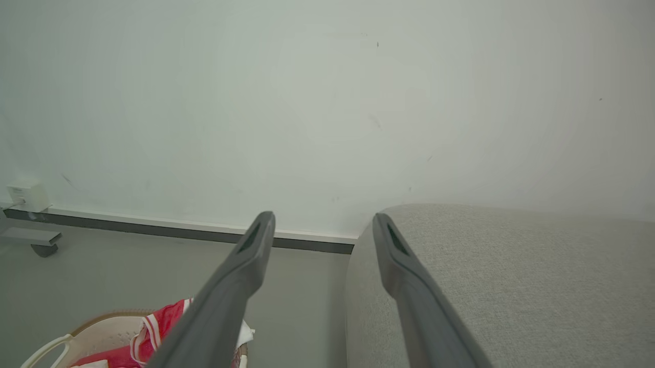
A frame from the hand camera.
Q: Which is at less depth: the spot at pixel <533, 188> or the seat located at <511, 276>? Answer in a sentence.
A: The seat located at <511, 276> is nearer.
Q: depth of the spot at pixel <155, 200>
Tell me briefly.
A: 75.9 cm from the camera.
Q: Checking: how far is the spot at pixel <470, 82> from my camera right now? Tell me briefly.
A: Estimated at 56.1 cm.
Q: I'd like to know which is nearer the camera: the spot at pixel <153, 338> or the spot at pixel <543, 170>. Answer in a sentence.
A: The spot at pixel <153, 338> sits closer.
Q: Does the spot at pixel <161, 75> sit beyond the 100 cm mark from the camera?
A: no
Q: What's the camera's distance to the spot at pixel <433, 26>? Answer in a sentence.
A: It's about 51.3 cm away.
